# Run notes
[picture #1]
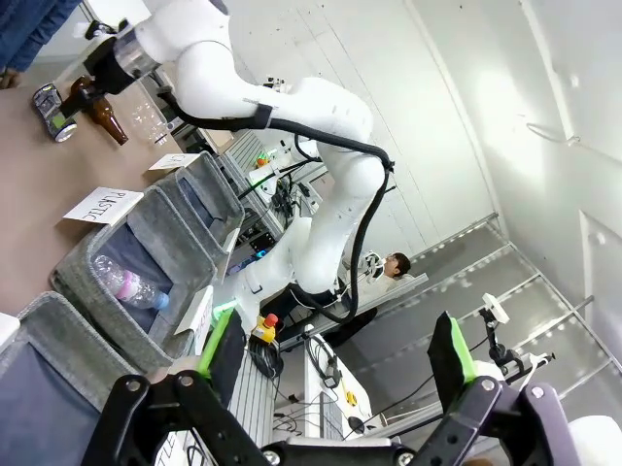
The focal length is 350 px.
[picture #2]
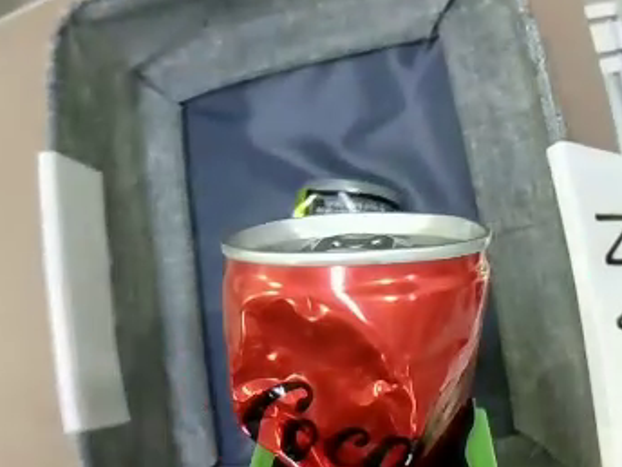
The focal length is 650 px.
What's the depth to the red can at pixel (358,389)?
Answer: 11.3 cm
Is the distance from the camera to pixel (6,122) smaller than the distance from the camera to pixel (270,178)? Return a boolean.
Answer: false
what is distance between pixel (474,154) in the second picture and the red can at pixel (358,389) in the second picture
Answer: 24.7 cm
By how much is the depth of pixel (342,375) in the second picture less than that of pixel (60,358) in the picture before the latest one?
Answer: 21.5 cm
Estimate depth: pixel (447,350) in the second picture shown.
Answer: 11.9 cm
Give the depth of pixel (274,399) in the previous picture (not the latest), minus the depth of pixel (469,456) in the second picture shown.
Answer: 82.5 cm
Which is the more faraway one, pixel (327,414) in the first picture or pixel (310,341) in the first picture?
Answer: pixel (310,341) in the first picture
